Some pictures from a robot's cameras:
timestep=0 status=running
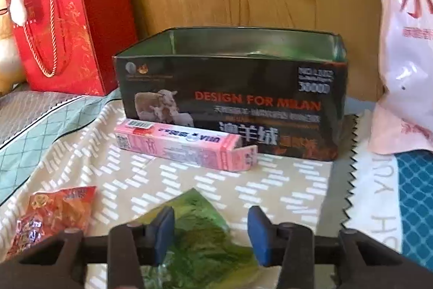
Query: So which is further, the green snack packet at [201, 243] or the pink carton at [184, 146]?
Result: The pink carton
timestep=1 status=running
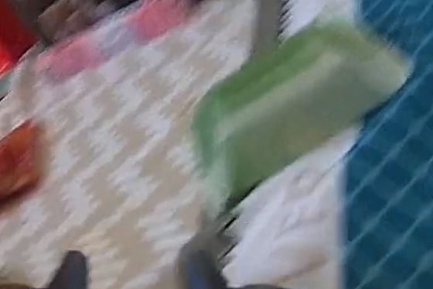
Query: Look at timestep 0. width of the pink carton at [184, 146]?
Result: 0.030 meters
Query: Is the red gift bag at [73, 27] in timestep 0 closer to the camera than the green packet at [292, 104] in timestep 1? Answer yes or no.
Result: No
